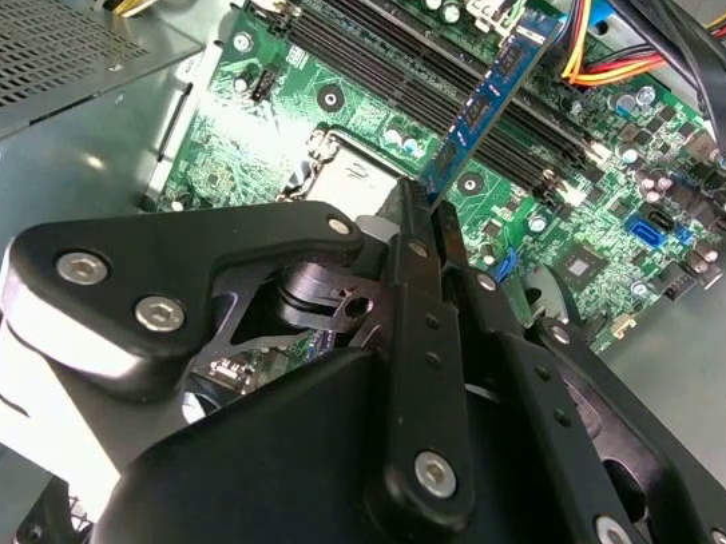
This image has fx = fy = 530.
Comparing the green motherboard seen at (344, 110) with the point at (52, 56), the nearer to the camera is the point at (52, 56).
